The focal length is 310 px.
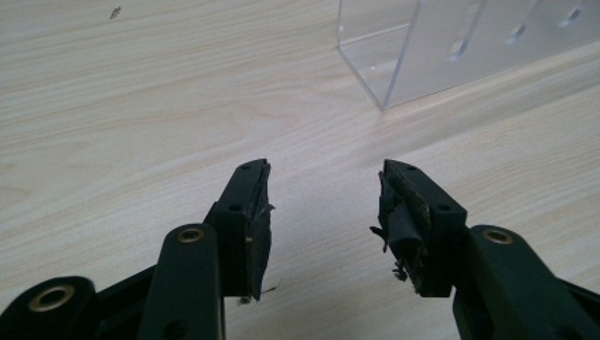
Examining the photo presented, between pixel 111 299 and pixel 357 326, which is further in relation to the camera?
pixel 357 326

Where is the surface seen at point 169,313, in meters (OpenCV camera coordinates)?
(-0.021, 0.023, 0.050)

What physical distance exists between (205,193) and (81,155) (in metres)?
0.079

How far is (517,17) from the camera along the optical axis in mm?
159

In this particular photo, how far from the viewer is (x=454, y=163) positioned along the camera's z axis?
169 millimetres

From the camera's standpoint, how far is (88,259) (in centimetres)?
14.4

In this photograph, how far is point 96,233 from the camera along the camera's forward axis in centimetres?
15.0

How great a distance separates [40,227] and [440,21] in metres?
0.219

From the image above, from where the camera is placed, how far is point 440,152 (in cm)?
17.3

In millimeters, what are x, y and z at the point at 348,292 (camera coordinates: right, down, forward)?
(22, 54, 136)

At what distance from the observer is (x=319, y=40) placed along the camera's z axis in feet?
0.727

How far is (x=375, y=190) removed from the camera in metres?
0.161

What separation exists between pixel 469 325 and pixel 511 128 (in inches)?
6.15

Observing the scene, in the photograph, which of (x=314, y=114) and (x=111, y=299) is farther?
(x=314, y=114)

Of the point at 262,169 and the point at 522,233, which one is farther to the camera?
the point at 522,233

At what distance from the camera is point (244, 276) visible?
7.6 centimetres

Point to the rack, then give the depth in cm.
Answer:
(440, 48), 16.0 cm

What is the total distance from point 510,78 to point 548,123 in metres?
0.039
